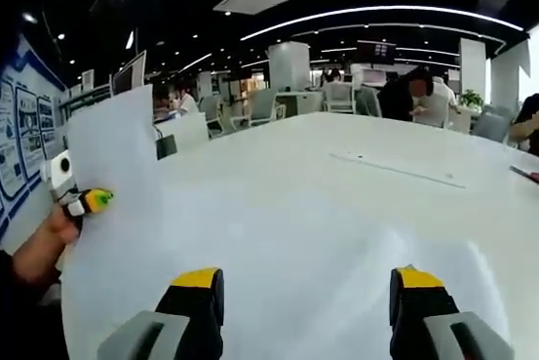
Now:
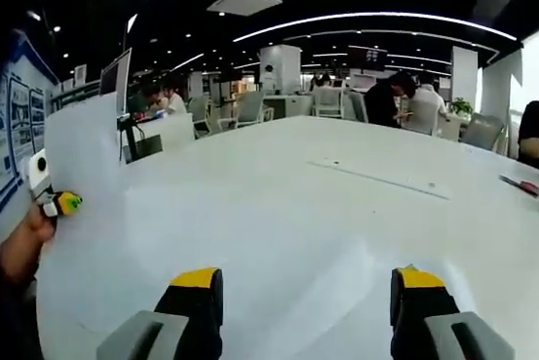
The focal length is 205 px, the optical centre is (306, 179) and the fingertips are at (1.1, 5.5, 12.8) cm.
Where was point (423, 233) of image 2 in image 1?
[444, 220]
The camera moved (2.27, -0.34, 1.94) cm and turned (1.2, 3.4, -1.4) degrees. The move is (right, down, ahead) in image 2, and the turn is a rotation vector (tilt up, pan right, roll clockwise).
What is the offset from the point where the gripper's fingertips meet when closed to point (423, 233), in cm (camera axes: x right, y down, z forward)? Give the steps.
Same point in image 1: (444, 220)
Lens distortion: too large to triangulate
Depth by eye ≈ 21.6 cm
Right of the camera ≈ 14.3 cm
Down from the camera ≈ 6.7 cm
From the fingertips = (right, down, depth) - fingertips = (14.3, 6.7, 21.6) - (1.1, 5.5, 12.8) = (13.2, 1.2, 8.8) cm
If I closed now, would that point be between the fingertips? no
